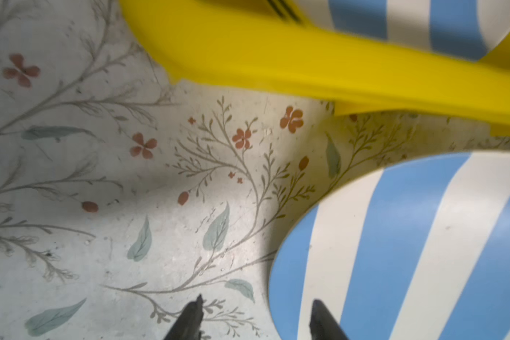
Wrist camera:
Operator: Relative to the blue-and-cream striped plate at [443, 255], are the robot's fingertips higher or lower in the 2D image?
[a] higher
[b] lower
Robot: b
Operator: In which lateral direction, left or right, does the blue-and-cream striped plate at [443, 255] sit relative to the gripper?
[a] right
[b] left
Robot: a
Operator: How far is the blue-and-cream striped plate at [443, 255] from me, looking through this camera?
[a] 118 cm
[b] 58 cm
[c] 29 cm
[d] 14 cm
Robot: d
